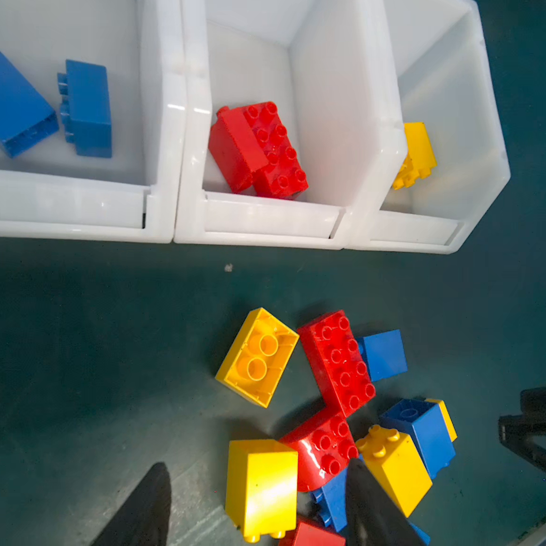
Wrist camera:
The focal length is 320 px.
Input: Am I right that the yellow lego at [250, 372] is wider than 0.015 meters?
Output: yes
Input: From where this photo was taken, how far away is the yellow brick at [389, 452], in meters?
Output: 0.213 meters
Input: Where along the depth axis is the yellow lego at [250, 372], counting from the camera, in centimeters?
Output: 19.1 centimeters
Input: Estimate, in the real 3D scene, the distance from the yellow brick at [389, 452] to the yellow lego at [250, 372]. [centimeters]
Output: 11.1 centimeters
